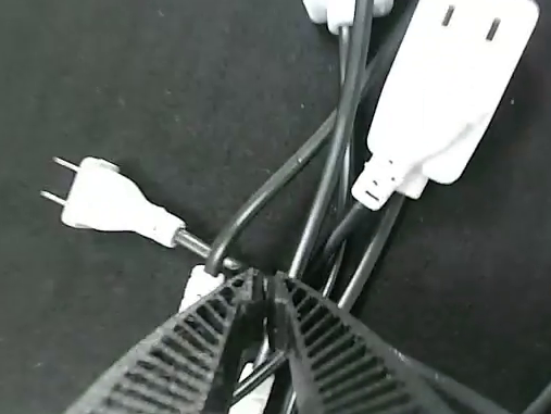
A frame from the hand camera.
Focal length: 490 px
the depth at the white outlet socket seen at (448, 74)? about 13.4 centimeters
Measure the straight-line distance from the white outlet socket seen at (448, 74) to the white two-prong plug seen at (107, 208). about 11.6 centimeters
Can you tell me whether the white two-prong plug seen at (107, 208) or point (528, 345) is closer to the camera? point (528, 345)
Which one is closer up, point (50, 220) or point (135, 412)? point (135, 412)
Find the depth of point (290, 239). about 15.9 centimeters
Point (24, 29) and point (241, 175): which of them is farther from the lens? point (24, 29)
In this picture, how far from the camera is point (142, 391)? about 8.9 centimeters
